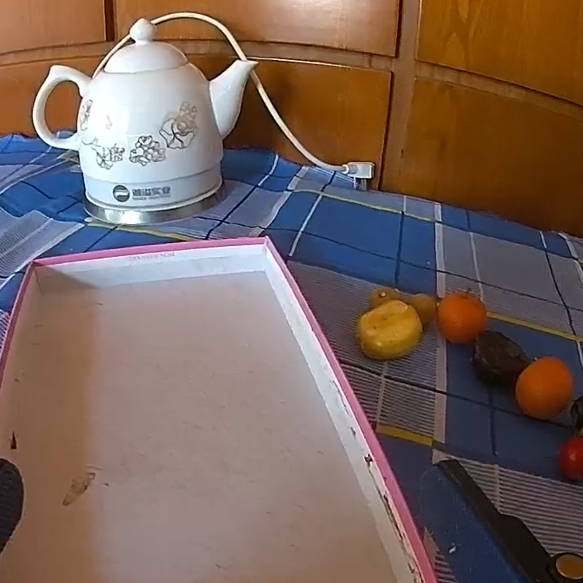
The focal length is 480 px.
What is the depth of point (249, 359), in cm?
30.1
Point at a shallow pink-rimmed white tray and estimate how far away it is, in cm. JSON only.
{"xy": [217, 528], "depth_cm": 20.9}
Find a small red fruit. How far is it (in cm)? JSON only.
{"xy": [576, 458], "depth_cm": 21.5}
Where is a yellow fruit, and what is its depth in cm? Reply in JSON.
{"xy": [390, 331], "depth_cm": 29.9}
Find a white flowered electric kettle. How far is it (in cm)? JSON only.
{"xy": [152, 121], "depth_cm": 40.4}
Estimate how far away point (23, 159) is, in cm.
63.6
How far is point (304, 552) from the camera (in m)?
0.20
